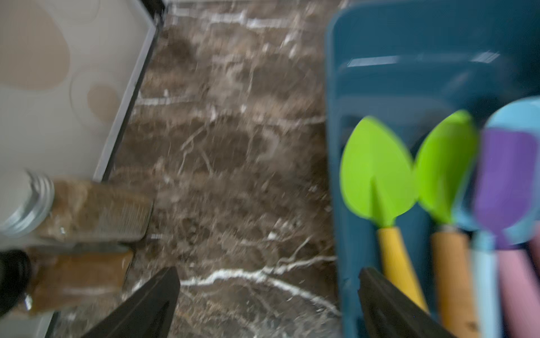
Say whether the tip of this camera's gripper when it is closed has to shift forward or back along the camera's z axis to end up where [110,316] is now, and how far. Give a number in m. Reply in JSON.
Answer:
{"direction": "back", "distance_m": 0.031}

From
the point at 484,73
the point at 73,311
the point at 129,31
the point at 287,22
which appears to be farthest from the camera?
the point at 129,31

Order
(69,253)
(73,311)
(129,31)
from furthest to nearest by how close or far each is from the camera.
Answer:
(129,31), (73,311), (69,253)

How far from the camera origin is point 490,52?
0.751 feet

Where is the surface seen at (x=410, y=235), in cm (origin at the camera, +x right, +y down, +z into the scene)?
(14.8, 6.4, 19.5)

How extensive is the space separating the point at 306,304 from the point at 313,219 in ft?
0.255

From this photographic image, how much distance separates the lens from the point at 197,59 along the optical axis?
30.1 cm

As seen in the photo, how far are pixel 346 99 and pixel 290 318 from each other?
0.798ft

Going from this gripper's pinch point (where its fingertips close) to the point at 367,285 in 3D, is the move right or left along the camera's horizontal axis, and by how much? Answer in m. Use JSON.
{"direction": "right", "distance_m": 0.046}

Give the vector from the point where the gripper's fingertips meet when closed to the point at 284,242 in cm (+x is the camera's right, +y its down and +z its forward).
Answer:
(1.9, 2.6, 11.2)

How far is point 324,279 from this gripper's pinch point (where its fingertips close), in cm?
12.7

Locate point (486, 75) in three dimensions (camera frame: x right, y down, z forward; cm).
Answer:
(26.8, -10.7, 23.1)

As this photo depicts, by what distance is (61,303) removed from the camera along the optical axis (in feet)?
0.505

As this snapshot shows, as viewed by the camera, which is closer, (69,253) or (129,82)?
(69,253)

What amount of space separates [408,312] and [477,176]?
0.195 metres

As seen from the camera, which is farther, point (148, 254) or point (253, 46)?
point (253, 46)

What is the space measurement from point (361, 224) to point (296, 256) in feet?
0.250

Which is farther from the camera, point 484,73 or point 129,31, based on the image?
point 129,31

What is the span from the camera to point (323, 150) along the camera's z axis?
23.4 cm

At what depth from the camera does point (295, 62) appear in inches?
10.97

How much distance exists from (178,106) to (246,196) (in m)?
0.166

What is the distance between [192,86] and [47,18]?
181mm

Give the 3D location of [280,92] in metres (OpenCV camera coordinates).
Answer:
(0.018, -0.100, 0.265)

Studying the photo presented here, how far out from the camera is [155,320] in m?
0.080

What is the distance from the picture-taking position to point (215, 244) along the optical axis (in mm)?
215

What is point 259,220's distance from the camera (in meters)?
0.217

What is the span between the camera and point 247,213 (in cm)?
22.1
